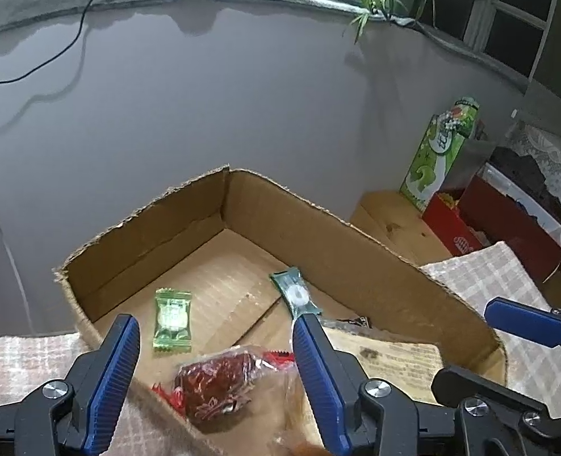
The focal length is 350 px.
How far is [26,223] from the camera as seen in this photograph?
1.703 ft

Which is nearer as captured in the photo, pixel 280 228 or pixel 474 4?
pixel 280 228

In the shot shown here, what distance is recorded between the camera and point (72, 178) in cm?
51.3

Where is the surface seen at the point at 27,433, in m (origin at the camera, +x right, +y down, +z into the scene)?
(-0.051, 0.044, 0.049)

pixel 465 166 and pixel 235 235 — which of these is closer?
pixel 235 235

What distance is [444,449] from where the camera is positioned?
0.067m

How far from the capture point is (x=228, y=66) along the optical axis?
51.6 cm

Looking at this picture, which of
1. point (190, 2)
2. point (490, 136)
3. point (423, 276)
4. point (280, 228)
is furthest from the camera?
point (490, 136)

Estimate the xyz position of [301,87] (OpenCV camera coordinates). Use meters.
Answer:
(0.046, -0.254, 0.599)

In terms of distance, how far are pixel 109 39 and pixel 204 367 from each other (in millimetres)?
463

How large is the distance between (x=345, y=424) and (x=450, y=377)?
0.251 ft

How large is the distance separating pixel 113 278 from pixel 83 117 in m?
0.377

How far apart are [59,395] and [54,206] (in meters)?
0.587

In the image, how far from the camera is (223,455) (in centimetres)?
11.8

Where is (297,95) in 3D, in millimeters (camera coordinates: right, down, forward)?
(37, -241, 607)

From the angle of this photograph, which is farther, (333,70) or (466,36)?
(466,36)

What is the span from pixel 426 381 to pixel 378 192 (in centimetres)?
77.5

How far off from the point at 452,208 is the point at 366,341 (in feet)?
2.320

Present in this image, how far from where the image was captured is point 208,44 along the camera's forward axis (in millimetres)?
477

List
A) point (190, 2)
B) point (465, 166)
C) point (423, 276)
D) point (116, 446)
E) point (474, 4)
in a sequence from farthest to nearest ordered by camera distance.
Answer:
point (474, 4) → point (465, 166) → point (190, 2) → point (423, 276) → point (116, 446)

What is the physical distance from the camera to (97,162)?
0.519 m

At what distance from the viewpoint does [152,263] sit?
238 millimetres

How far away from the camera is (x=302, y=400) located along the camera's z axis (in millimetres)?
172
